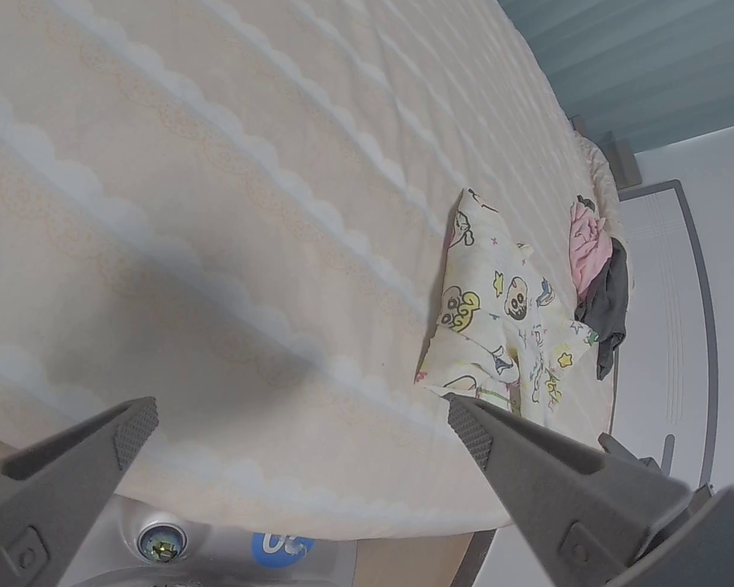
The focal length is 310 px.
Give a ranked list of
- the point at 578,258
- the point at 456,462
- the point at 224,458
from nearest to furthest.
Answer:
the point at 224,458 → the point at 456,462 → the point at 578,258

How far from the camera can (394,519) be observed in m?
0.22

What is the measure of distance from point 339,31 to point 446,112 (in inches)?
6.12

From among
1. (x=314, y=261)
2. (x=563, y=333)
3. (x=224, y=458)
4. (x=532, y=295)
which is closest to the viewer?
(x=224, y=458)

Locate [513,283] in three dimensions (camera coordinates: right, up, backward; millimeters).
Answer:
(143, 8, -296)

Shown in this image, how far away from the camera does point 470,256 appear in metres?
0.25

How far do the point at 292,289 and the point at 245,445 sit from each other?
0.282ft

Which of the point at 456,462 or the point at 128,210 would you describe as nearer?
the point at 128,210

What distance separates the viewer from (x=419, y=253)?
0.820 ft

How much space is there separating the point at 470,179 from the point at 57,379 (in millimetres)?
384

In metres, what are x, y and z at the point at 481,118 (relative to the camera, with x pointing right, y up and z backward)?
(0.172, 0.239, -0.393)

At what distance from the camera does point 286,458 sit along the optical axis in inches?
6.18

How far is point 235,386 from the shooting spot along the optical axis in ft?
0.46

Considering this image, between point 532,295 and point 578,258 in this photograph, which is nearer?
point 532,295

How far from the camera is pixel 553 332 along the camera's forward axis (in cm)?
39.1

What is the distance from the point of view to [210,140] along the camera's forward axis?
0.441 ft

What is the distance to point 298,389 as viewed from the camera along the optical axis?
164mm

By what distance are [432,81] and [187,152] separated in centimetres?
30.6

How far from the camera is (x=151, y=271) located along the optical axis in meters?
0.11

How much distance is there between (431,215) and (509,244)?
8.4cm

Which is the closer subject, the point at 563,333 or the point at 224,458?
the point at 224,458

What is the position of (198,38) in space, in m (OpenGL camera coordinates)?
(-0.095, 0.153, -0.128)

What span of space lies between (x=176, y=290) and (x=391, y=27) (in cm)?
35.1
